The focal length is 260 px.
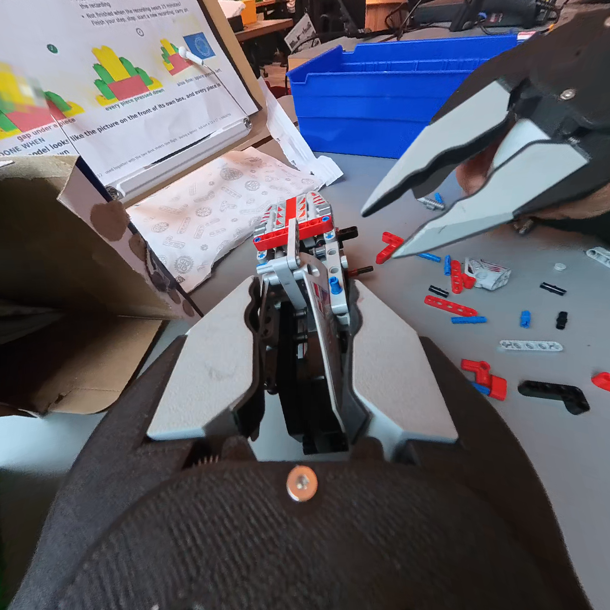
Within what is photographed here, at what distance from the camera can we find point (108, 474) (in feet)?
0.179

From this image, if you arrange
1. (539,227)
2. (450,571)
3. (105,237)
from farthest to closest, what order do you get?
(539,227), (105,237), (450,571)

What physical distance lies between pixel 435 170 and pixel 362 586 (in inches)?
7.74

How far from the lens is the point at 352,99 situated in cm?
34.8

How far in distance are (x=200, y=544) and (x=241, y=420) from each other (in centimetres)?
2.9

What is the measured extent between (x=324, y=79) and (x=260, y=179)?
6.27 inches

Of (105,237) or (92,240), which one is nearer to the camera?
(105,237)

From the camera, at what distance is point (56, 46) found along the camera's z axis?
8.55 inches

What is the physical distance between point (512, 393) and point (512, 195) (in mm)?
123

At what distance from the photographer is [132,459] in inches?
2.25

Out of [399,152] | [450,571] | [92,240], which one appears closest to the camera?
[450,571]

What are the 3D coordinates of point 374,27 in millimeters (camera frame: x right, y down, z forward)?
(193, -769, 709)

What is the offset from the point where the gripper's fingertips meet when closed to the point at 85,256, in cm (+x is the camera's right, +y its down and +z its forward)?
(-15.2, -1.8, 2.5)

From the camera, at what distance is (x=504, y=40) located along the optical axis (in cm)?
37.9

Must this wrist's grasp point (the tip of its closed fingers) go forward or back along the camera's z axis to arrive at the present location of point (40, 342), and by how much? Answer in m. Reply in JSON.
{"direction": "forward", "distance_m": 0.074}

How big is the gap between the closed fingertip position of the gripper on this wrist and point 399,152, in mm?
338

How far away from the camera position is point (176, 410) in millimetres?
67

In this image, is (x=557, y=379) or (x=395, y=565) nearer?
(x=395, y=565)

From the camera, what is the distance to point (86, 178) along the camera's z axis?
4.69 inches

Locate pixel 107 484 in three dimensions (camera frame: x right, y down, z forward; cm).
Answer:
(-4.1, 3.7, 5.3)

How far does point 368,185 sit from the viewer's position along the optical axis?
347mm

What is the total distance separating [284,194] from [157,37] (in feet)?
0.656

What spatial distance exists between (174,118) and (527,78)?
30.8cm

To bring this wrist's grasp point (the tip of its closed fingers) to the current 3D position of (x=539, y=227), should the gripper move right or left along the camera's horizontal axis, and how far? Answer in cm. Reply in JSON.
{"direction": "right", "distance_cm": 24.2}

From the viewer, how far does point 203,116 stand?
0.298 metres

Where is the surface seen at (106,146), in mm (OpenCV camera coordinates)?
(-185, -148, 239)

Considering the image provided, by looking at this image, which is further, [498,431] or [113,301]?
[113,301]
